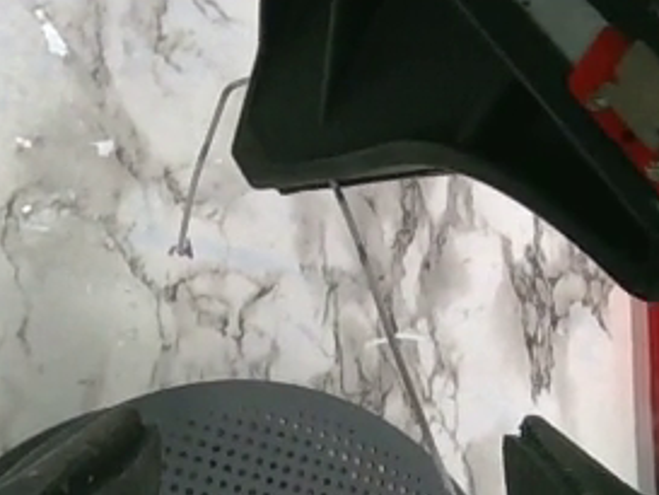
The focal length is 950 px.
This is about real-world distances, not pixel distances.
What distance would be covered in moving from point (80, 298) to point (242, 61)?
11.7 centimetres

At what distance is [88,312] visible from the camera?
1.081ft

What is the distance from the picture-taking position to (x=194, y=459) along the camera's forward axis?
265mm

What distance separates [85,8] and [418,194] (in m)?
0.15

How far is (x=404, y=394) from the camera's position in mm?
382

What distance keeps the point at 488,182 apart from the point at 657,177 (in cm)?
3.7

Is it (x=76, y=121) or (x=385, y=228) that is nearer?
(x=76, y=121)

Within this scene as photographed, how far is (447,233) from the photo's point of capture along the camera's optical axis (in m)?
0.41

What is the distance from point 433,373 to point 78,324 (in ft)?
0.48

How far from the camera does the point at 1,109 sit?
13.10 inches

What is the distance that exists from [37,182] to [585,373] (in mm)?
253

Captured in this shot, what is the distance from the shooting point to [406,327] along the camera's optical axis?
1.279 ft

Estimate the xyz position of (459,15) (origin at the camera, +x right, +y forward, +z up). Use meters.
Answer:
(0.019, 0.142, 0.034)

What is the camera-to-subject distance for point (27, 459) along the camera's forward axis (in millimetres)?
241

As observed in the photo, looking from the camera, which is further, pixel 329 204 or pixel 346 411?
pixel 329 204

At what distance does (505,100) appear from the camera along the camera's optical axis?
127mm

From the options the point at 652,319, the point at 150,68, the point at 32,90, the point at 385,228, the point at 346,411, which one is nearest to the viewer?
the point at 346,411

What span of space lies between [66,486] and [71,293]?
223mm

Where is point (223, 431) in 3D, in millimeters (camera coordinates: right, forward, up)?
(-31, 272, -53)

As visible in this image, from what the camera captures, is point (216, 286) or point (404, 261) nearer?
point (216, 286)

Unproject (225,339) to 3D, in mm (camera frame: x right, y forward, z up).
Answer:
(-38, 351, -34)

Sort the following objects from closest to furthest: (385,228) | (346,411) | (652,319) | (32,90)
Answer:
(346,411)
(32,90)
(385,228)
(652,319)

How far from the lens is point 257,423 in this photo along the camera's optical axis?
277 millimetres
